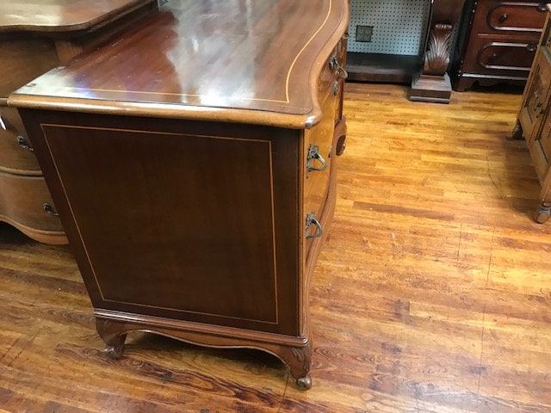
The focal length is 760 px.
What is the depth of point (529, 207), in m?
2.942
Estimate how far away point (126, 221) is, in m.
2.044
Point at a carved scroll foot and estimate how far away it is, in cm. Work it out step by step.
Location: (299, 364)
Edge pixels: (292, 347), (307, 389)
Size in the image = sqrt((307 - 292)^2 + (389 - 347)^2) = 45 px
True size ≈ 13.0 cm
Depth = focal length * true size / size in the image = 760 * 13.0 / 45 = 219.6 cm
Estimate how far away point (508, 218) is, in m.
2.887
